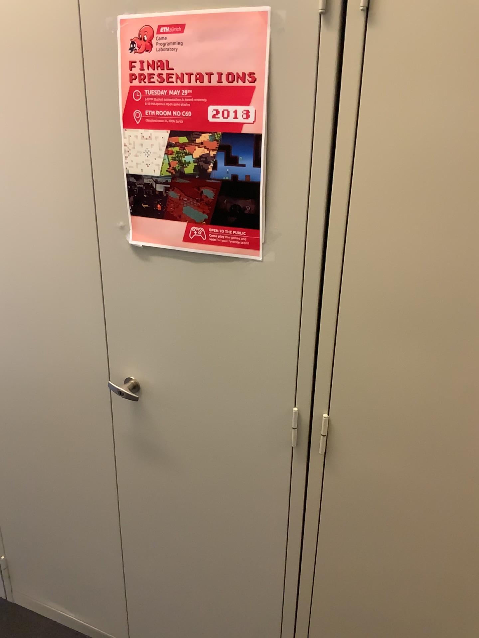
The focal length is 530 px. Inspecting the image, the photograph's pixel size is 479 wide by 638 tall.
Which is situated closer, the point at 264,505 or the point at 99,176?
the point at 99,176

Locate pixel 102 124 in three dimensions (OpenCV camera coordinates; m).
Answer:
(-0.27, -0.37, 1.06)

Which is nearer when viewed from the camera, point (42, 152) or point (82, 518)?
point (42, 152)

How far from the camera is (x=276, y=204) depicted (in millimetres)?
969

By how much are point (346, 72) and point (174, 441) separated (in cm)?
87

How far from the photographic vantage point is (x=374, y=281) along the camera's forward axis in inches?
37.0

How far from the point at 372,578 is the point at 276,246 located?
2.45 feet

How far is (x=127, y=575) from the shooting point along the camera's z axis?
150 cm

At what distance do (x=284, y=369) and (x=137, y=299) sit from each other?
0.36 m

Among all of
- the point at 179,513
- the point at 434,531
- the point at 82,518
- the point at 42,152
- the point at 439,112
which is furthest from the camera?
the point at 82,518

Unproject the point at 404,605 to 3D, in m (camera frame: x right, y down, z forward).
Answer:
(0.35, 0.63, 1.14)

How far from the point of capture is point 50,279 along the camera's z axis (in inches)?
49.6

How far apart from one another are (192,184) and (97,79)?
0.92 feet

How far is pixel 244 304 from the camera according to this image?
107 centimetres

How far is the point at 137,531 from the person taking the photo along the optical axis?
4.66 ft

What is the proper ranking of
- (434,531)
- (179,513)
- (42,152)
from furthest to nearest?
(179,513) → (42,152) → (434,531)

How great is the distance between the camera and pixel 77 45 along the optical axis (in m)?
1.03

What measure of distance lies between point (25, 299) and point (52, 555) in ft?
2.76

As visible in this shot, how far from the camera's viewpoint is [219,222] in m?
1.02

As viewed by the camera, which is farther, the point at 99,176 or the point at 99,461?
the point at 99,461

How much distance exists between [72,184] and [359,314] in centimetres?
67

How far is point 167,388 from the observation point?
4.00ft

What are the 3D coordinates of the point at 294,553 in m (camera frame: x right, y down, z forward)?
(0.13, 0.55, 1.21)
